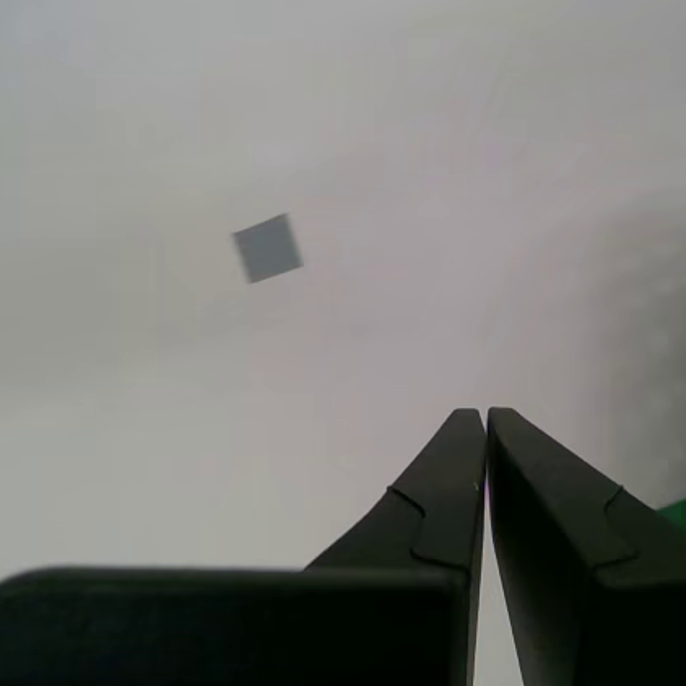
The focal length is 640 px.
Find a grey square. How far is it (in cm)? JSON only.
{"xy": [265, 244], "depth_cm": 26.0}
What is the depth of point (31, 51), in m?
0.274
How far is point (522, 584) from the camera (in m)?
0.080
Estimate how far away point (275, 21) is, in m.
0.274
